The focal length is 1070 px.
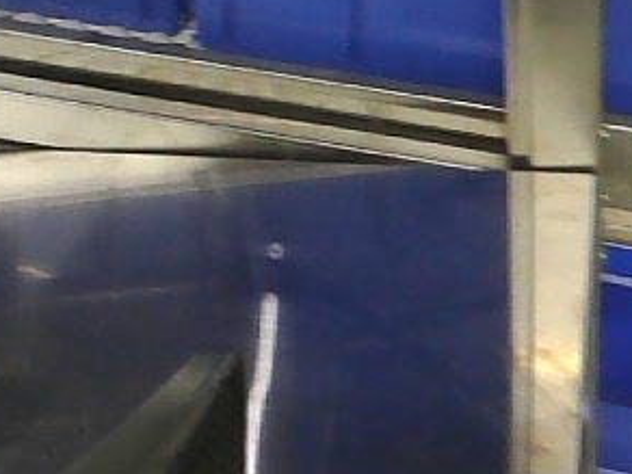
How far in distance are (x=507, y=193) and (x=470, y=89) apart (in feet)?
0.455

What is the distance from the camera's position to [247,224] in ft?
2.306

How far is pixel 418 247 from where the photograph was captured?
656 millimetres

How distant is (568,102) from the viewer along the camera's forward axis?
701mm

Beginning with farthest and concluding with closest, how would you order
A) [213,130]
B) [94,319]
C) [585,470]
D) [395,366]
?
[213,130], [94,319], [395,366], [585,470]

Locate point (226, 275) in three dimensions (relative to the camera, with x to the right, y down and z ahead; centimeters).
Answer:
(-5.2, 2.3, 65.1)

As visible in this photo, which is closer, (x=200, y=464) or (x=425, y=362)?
(x=200, y=464)

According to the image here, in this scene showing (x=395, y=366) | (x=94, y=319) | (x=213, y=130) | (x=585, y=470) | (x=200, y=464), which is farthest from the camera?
(x=213, y=130)

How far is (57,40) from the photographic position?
829 mm

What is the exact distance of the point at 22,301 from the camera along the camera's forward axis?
649mm

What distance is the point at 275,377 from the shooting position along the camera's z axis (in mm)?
563

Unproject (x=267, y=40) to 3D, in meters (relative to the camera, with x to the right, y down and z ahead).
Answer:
(-0.037, -0.153, 0.842)

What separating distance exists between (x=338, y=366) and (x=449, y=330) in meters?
0.064

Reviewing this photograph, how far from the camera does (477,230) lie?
0.666m

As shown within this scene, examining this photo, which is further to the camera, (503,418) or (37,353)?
(37,353)

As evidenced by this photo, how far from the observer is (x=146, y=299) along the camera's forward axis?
0.636m

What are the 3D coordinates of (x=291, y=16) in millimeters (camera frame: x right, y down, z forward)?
(-19, -170, 827)

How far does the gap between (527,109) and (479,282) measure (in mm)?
157

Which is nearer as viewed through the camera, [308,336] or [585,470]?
[585,470]

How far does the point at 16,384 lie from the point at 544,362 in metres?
0.268

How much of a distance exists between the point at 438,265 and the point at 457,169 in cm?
12.4

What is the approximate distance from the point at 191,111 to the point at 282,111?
6.6 cm

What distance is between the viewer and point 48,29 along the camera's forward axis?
85.1cm
